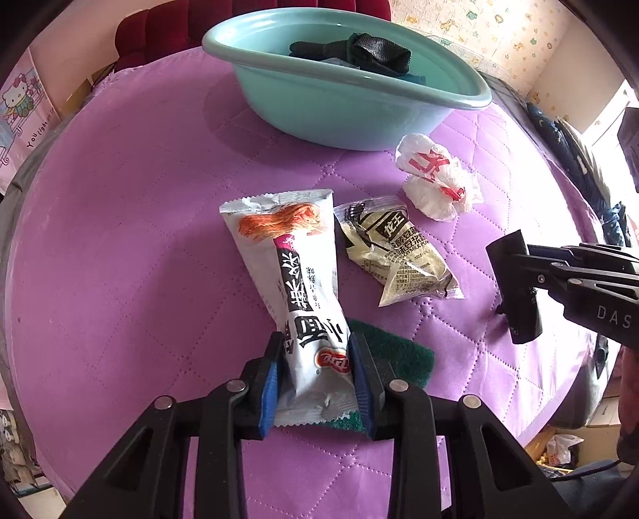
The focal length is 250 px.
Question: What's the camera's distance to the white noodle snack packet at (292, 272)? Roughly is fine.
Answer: About 11 cm.

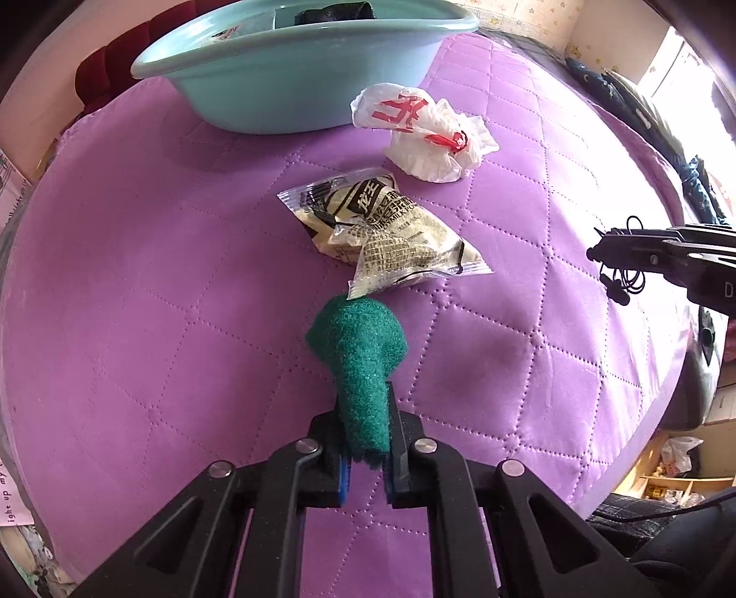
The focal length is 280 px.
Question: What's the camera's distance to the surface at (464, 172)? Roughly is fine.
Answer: About 15 cm.

